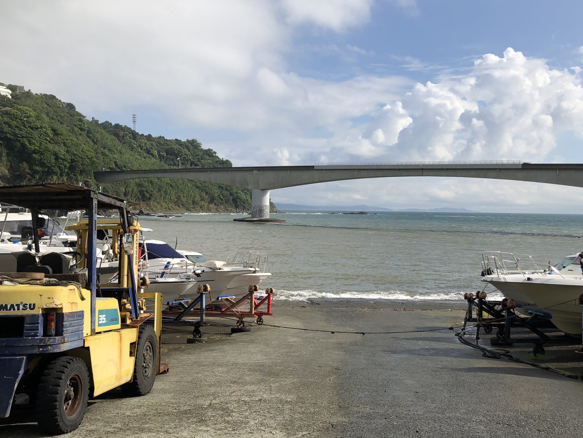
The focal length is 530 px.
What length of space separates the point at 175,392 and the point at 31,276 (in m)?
2.78

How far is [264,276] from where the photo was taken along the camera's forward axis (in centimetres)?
1635

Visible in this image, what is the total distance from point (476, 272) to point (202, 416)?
26.2 metres

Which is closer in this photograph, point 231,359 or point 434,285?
point 231,359

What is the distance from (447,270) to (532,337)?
60.7 ft

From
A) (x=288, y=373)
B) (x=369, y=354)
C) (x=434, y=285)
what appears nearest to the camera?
(x=288, y=373)

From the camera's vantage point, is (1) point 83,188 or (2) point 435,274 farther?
(2) point 435,274

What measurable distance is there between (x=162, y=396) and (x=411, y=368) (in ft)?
14.2

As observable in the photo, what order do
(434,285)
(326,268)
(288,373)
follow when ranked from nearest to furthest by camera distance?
(288,373) < (434,285) < (326,268)

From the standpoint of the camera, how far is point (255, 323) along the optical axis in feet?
47.8

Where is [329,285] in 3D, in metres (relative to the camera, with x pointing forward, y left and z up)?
(24.47, -1.76, -3.04)

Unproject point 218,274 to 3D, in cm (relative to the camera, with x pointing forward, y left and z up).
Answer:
(1575, 212, -162)

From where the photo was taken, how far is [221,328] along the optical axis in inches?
550

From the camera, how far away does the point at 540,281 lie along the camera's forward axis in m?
12.3

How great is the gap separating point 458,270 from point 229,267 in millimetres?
17961

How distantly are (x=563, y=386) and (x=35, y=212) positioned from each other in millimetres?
8203

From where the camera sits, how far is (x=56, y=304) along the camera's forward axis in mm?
5182

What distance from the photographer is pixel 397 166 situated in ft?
255

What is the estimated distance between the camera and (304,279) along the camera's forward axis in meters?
26.1

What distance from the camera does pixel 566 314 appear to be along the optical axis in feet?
39.5

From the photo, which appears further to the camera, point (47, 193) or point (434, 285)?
point (434, 285)

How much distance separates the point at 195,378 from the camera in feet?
27.4

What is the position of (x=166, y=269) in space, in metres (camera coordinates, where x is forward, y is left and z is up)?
(15.98, 3.69, -1.48)
